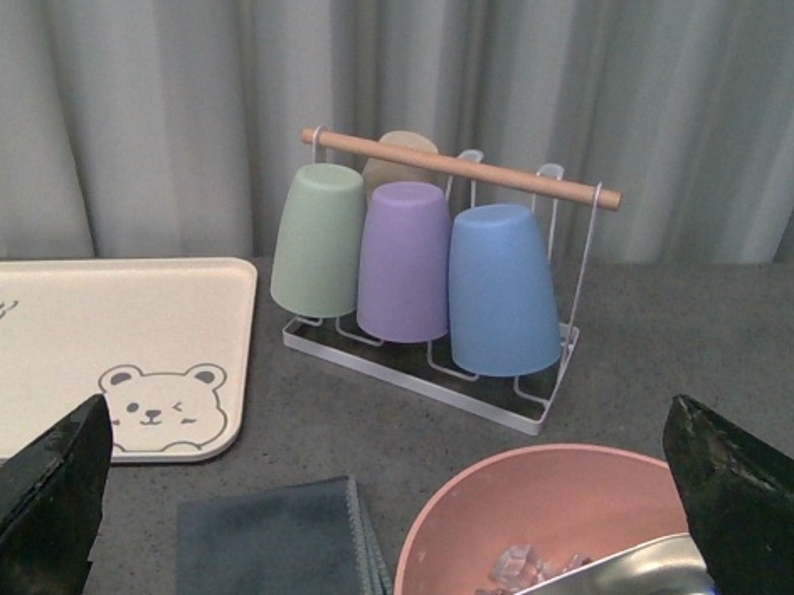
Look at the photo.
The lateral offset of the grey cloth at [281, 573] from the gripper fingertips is 31 millimeters to the left.
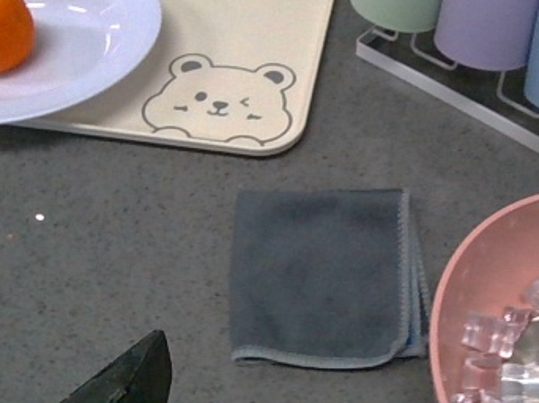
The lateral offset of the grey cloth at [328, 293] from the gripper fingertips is 30 millimeters to the left.
